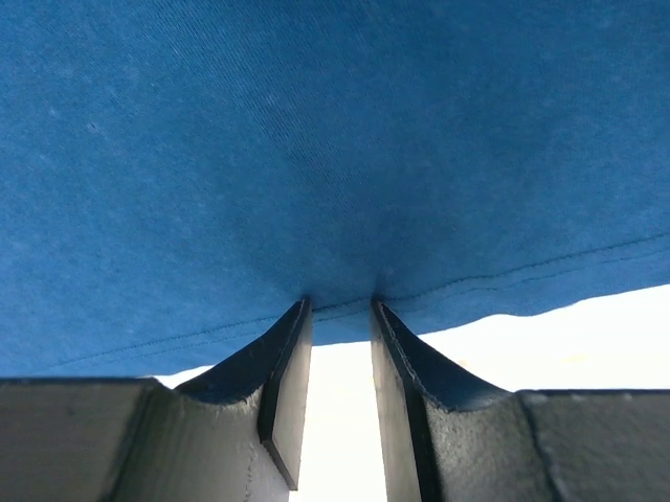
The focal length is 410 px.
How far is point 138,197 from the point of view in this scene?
0.114 metres

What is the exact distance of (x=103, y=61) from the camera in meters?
0.086

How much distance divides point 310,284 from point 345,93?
6.9cm

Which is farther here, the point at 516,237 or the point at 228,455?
the point at 516,237

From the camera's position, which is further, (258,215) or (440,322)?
(440,322)

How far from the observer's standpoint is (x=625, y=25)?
7.6 cm

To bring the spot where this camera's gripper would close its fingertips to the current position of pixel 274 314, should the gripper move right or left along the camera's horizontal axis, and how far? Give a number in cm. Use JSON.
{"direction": "left", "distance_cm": 2.4}

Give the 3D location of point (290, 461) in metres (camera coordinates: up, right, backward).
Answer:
(-0.046, -0.012, -0.093)

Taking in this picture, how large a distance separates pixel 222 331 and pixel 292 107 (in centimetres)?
10.4

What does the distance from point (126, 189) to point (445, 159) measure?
0.282ft

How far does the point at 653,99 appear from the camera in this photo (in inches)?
3.40

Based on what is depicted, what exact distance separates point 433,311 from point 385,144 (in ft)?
0.232

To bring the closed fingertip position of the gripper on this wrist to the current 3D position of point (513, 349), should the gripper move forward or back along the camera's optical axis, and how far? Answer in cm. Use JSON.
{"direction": "forward", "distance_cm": 2.2}

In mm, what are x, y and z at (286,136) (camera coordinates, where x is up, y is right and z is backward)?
(29, -14, -98)

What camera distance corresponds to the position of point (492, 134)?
3.74 inches

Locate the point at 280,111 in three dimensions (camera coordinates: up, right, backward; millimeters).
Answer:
(33, -14, -93)

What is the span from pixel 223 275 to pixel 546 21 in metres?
0.112

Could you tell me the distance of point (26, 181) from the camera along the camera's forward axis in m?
0.111

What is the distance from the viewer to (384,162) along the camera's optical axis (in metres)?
0.102

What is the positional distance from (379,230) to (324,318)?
0.050 meters

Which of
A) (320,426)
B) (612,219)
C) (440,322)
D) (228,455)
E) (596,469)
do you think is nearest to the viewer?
(596,469)

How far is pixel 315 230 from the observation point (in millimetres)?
121

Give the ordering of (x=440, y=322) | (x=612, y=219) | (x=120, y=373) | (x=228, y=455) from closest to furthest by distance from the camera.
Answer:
(x=228, y=455), (x=612, y=219), (x=440, y=322), (x=120, y=373)

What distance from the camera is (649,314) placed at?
0.147 metres

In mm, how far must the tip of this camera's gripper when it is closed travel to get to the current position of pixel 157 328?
77

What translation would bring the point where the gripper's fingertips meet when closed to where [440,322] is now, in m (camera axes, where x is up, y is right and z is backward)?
(-0.006, 0.037, -0.003)

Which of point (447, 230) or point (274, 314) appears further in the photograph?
point (274, 314)
